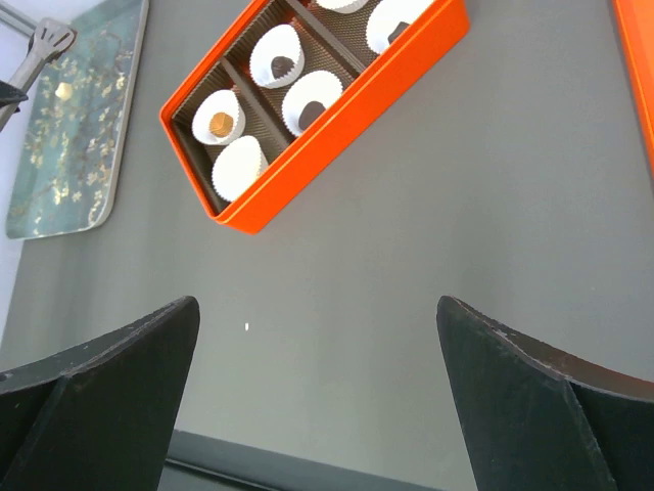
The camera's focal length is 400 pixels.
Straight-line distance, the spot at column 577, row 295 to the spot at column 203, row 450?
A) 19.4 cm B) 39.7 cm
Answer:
B
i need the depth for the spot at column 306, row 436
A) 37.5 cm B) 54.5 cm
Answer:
A
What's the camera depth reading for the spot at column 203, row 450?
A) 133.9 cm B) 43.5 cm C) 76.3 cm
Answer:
B
